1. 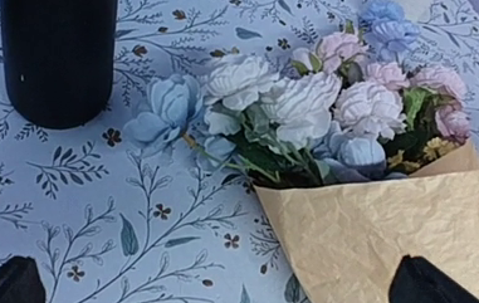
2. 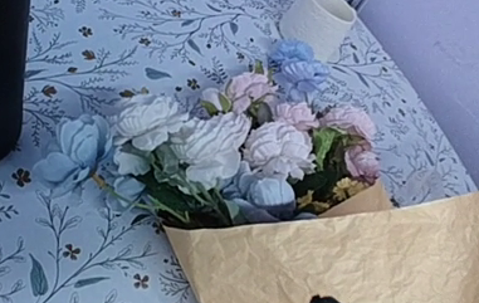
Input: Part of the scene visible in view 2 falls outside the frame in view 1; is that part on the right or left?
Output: right
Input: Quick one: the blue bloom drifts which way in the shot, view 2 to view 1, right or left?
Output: right
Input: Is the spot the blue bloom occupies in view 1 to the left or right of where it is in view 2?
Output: right
